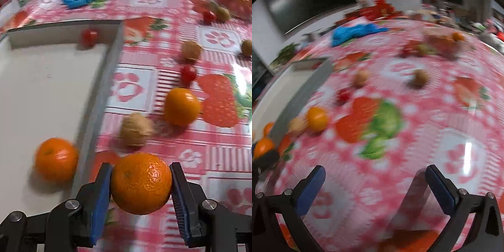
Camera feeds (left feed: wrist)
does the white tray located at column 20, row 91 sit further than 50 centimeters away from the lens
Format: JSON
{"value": false}
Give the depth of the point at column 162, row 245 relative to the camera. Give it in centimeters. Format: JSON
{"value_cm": 13.0}
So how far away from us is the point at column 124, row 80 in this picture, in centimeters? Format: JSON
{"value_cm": 21.9}
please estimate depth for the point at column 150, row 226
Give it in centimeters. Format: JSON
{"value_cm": 13.9}
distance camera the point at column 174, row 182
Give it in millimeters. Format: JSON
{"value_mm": 96}
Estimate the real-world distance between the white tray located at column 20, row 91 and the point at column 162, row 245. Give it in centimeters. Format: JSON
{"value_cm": 23.3}
